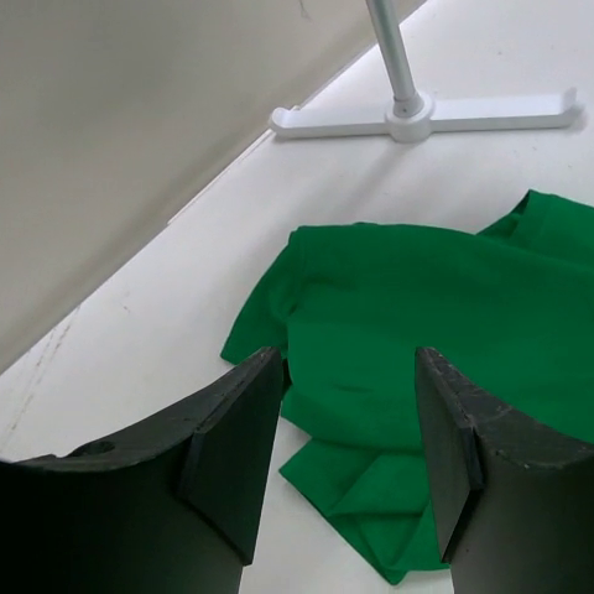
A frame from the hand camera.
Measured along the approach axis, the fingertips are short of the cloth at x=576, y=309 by 15.2 centimeters.
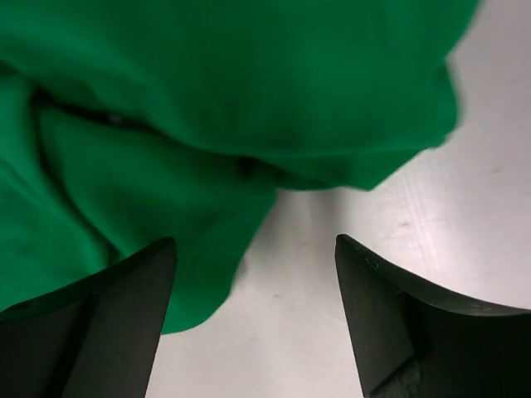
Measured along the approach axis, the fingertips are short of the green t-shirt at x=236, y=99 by 4.7 centimeters.
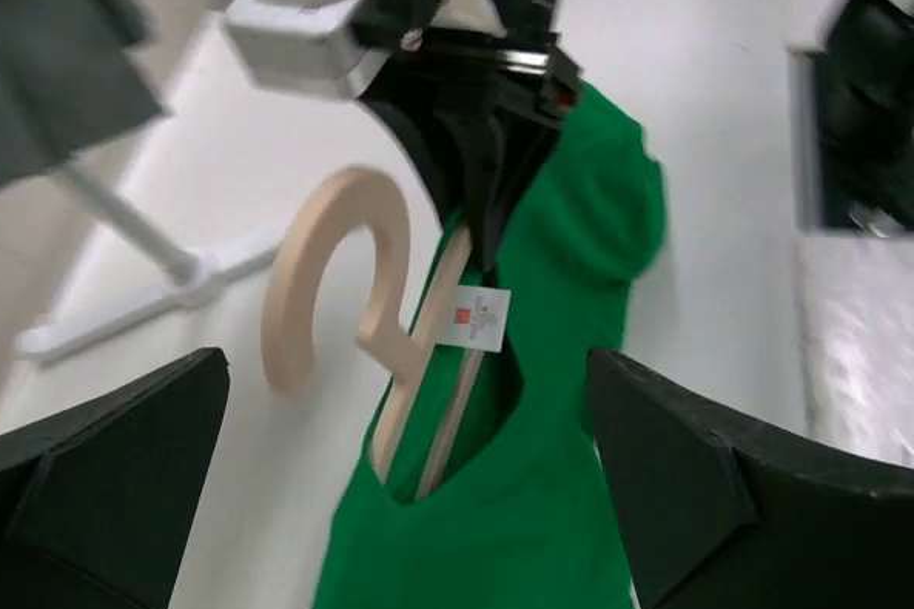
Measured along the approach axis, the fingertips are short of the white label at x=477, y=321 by 9.2 centimeters.
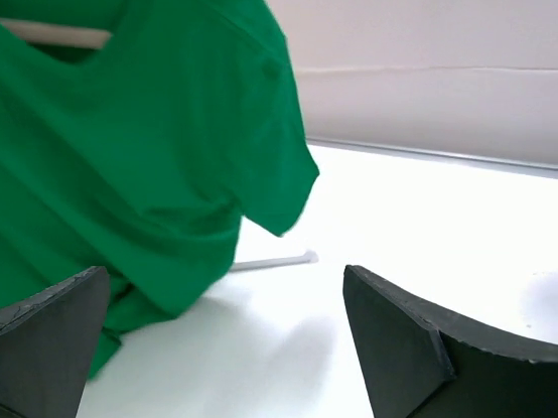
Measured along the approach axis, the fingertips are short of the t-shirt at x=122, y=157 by 22.7 centimeters.
